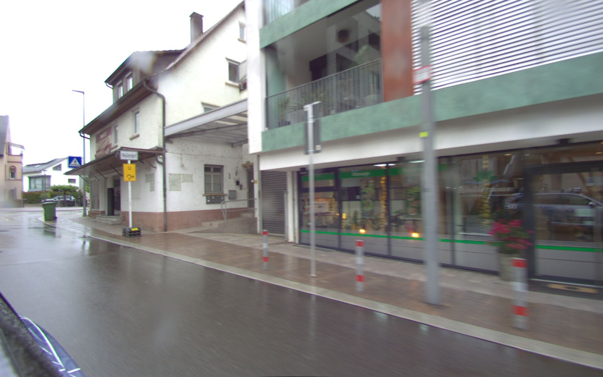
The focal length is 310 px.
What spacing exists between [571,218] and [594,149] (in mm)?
3657

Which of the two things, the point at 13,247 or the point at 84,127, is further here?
the point at 84,127

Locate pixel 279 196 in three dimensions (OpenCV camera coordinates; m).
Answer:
(-0.74, 0.36, 13.16)

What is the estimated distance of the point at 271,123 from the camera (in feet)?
29.3

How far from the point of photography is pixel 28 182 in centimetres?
6248

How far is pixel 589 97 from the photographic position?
14.9 ft

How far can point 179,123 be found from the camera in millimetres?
11740

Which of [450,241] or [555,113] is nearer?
[555,113]

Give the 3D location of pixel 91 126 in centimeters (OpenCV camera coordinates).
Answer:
(-1220, -352, 1864)

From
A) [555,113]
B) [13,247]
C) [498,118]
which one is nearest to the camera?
[555,113]

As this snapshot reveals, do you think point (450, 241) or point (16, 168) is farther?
point (16, 168)

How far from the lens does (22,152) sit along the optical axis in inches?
1797

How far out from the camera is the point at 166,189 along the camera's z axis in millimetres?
12582

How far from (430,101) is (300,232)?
6.30 meters

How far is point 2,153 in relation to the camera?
1574 inches

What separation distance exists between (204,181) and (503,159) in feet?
37.0

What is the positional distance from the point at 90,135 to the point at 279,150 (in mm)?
17614

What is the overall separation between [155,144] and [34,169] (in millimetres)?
70052

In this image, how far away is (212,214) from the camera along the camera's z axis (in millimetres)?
13917

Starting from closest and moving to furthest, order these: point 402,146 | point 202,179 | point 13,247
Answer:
point 402,146 < point 13,247 < point 202,179

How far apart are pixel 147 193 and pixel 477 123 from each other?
39.9ft

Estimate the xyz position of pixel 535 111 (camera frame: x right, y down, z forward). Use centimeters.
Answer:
(375, -117, 494)

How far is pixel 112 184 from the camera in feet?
57.6
